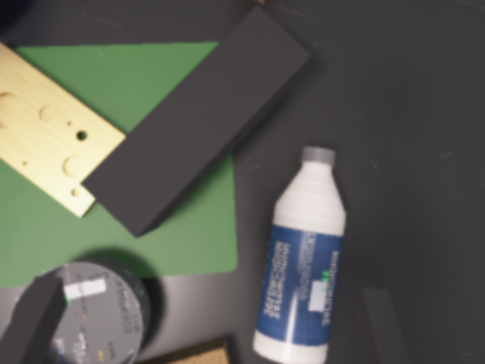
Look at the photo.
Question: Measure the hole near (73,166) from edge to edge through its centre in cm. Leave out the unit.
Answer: 1.9

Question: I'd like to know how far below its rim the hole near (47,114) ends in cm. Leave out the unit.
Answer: 0.3

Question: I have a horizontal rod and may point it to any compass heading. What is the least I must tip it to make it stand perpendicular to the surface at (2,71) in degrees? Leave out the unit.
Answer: 90

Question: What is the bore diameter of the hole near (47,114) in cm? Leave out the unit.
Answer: 1.5

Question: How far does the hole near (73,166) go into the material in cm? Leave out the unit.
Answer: 0.6

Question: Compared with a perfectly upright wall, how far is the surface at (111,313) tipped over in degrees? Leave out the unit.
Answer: 90

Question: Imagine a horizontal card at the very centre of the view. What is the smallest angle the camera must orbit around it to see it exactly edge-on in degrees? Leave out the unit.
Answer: 87

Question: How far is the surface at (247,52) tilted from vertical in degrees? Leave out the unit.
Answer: 90

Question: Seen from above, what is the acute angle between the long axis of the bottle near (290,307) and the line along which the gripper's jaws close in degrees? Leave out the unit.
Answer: 83

